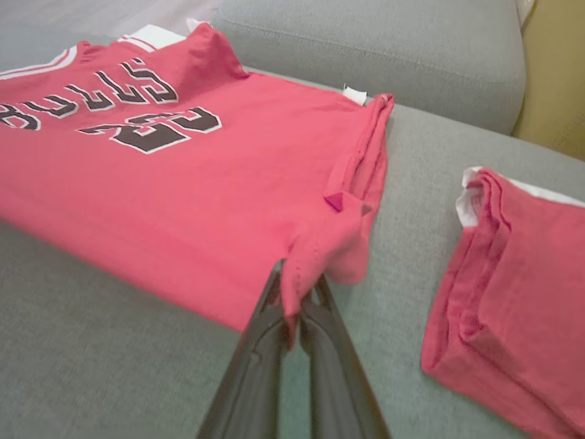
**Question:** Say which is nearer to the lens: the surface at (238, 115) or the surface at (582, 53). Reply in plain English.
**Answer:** The surface at (238, 115), by the look of it.

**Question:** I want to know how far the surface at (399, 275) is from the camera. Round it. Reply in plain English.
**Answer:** I'd say 21cm.

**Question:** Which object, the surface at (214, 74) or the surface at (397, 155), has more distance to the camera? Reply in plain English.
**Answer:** The farther one is the surface at (214, 74).

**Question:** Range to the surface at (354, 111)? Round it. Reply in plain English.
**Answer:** I'd say 32cm.

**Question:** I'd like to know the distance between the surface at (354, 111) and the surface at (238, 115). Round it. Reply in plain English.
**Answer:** Somewhere around 12cm.

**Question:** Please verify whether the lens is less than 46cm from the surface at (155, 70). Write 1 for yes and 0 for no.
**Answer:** 1

